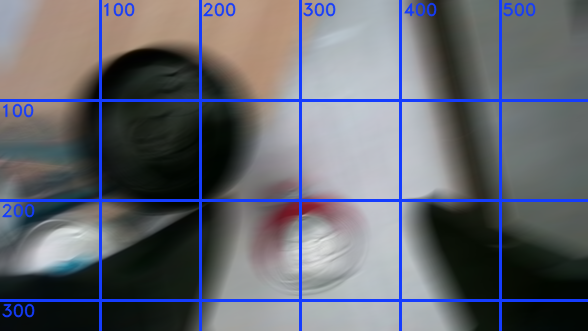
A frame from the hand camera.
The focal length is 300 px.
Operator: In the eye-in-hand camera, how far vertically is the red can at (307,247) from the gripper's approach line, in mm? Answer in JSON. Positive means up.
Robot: {"up_mm": -61}
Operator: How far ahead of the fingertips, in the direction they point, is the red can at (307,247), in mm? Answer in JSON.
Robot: {"result_mm": 64}
